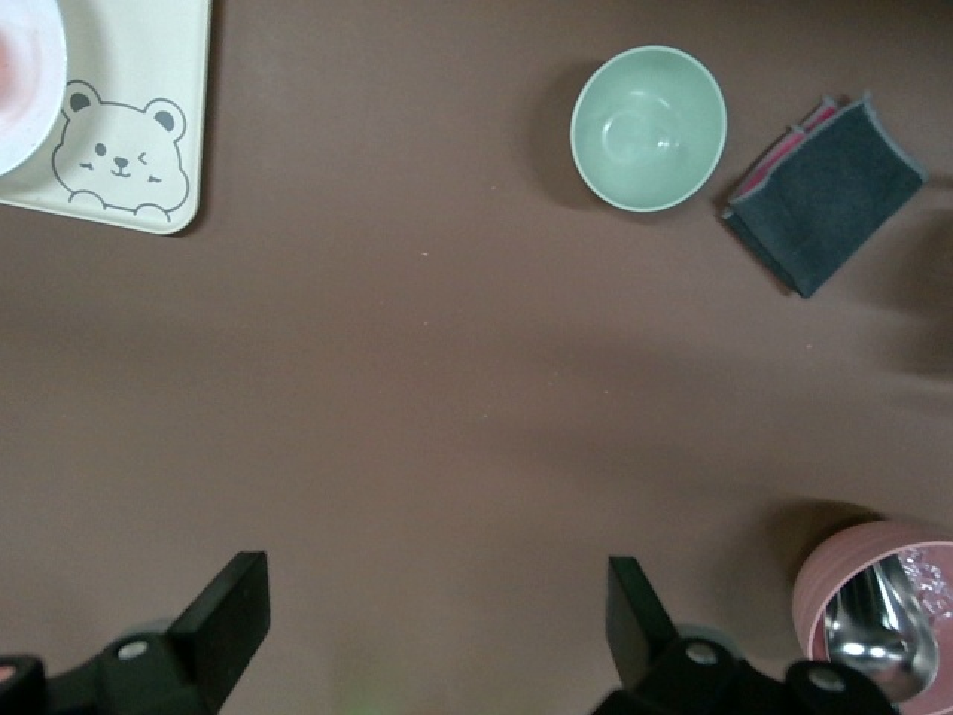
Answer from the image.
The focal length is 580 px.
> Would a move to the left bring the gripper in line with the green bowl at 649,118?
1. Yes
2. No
2. No
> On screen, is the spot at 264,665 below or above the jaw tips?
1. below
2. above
1. below
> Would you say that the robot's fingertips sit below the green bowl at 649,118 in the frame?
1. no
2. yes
2. yes
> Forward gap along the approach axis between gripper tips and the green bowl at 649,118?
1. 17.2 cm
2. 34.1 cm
2. 34.1 cm
